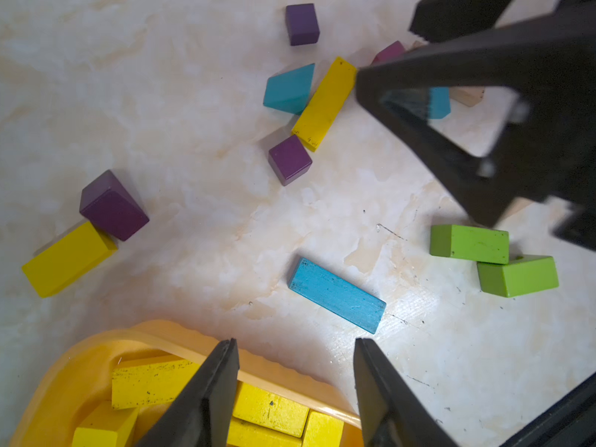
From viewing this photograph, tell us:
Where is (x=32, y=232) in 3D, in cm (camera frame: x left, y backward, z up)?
(22.9, -21.2, -0.7)

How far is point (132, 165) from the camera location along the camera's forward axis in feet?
0.744

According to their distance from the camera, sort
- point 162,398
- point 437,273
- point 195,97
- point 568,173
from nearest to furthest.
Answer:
point 568,173 < point 162,398 < point 195,97 < point 437,273

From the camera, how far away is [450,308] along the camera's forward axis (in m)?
0.264

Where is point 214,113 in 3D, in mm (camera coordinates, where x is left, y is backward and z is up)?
(82, -241, 102)

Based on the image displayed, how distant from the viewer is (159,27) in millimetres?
238

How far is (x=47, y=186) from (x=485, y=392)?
456 mm

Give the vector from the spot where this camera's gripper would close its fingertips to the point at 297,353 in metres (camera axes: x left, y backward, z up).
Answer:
(-0.002, -0.142, -0.067)

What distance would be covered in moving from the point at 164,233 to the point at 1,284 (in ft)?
0.435

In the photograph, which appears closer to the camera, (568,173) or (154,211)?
(568,173)

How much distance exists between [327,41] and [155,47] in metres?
0.174

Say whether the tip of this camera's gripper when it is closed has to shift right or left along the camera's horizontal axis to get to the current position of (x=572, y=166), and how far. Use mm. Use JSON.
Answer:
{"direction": "right", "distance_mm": 82}

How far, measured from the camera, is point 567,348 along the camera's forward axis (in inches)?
11.04

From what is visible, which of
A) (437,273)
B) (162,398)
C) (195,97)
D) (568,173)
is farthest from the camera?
(437,273)

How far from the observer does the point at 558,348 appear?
27.9 centimetres

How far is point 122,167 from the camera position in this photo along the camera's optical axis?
225 millimetres

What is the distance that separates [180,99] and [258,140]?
0.271ft

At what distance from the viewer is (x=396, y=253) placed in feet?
0.846

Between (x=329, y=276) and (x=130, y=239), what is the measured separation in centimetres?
18.3

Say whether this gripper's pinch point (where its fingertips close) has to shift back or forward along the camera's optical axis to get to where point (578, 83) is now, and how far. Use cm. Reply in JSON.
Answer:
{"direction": "back", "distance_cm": 3.5}

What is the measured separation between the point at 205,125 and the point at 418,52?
0.652ft

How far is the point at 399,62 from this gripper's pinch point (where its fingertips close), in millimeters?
116

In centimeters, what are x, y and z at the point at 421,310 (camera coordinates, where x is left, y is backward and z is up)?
(-12.4, -25.9, -8.2)

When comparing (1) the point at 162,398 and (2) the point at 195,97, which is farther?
(2) the point at 195,97

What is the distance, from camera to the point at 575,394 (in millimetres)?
278

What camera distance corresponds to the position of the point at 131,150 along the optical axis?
0.746 ft

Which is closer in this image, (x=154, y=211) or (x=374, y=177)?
(x=154, y=211)
